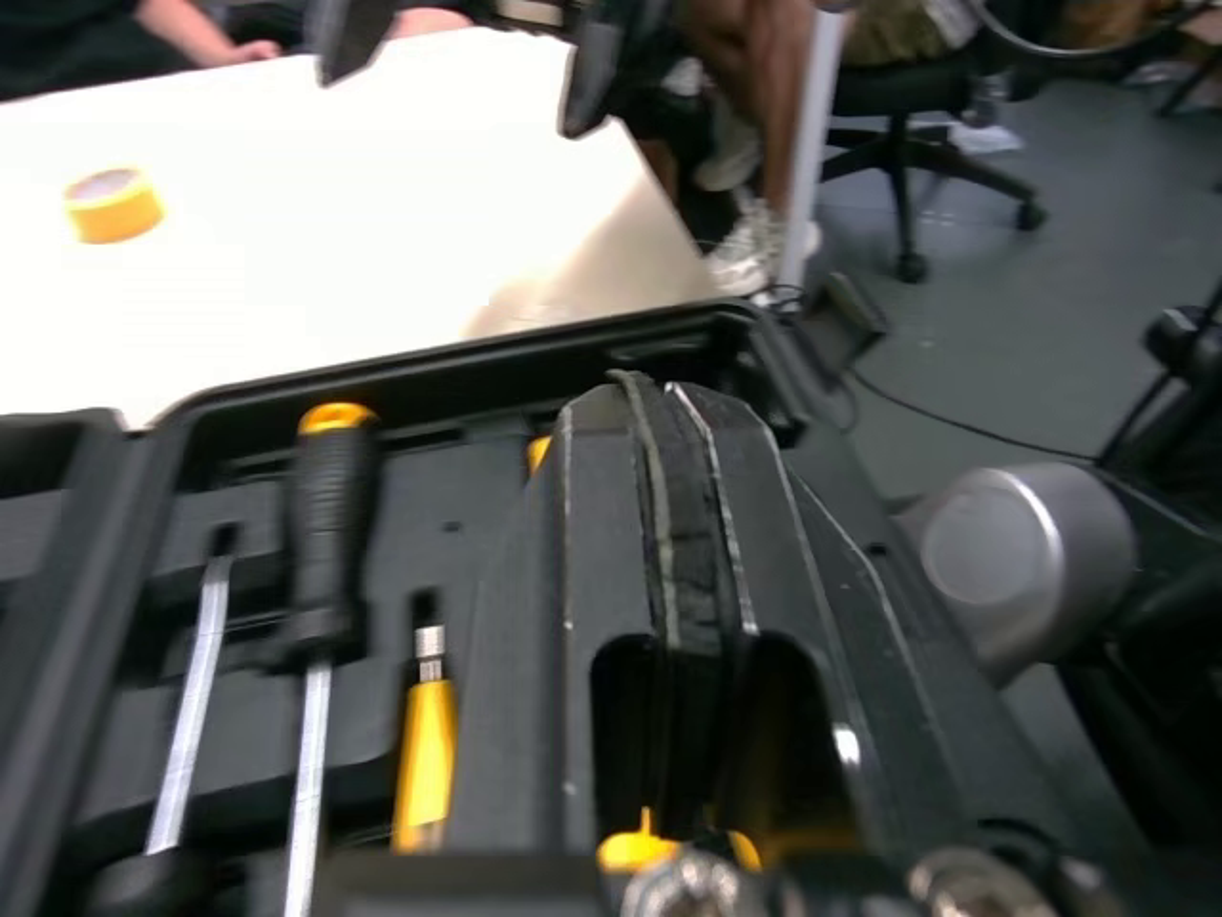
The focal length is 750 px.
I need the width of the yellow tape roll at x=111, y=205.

The yellow tape roll at x=111, y=205: about 0.042 m.

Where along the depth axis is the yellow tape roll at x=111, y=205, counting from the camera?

0.402 m.

